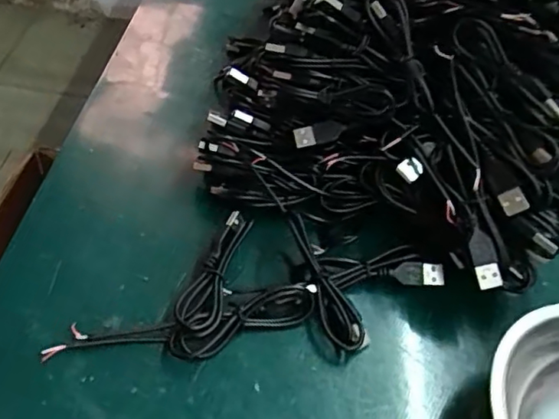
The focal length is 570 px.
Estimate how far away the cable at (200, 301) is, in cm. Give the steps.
Opposite edges: (44, 362), (248, 219)
Actual size: about 13.1 cm
Size in pixels = sqrt((248 - 44)^2 + (362 - 219)^2) = 249 px
Depth = focal length * actual size / size in pixels = 570 * 13.1 / 249 = 30.0 cm
